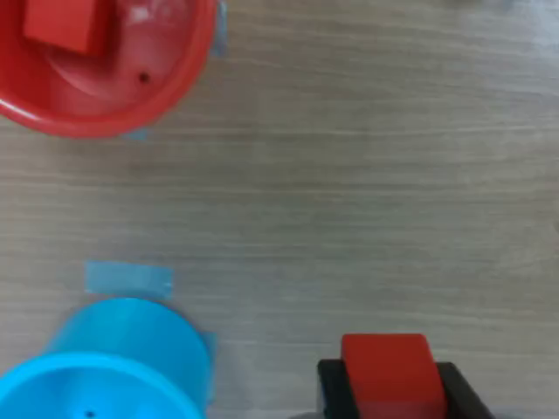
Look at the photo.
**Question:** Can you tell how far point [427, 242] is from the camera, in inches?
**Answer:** Maybe 11.0 in.

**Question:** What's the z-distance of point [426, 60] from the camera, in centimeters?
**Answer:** Around 25.5 cm.

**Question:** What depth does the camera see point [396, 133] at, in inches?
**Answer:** I'd say 10.4 in.

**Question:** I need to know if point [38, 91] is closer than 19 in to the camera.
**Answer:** Yep.

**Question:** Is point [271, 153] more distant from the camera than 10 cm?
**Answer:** Yep.

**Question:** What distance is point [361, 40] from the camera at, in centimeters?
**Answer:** The depth is 25.1 cm.

